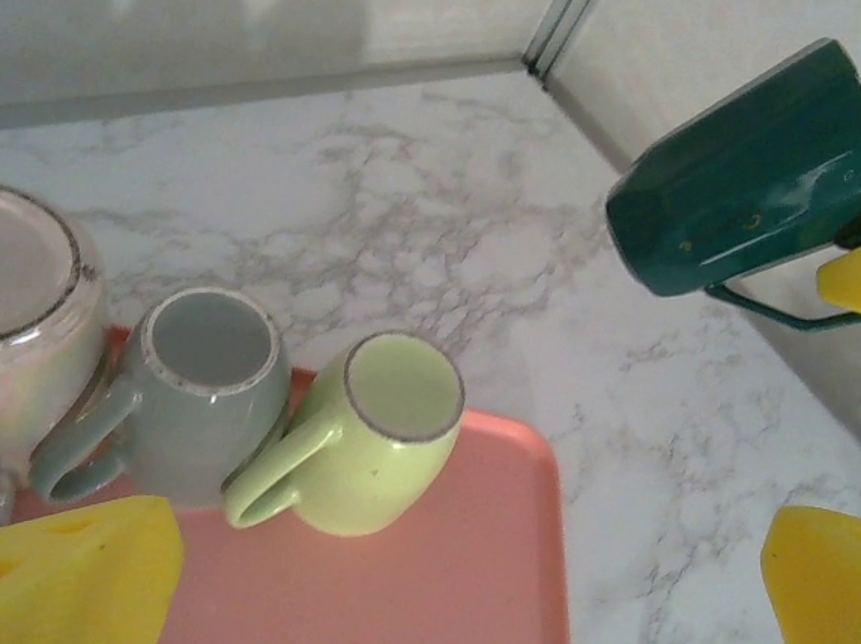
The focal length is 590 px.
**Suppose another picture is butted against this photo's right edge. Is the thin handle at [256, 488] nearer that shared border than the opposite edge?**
no

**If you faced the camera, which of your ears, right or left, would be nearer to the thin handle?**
right

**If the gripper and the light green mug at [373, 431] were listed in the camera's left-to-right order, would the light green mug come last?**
no

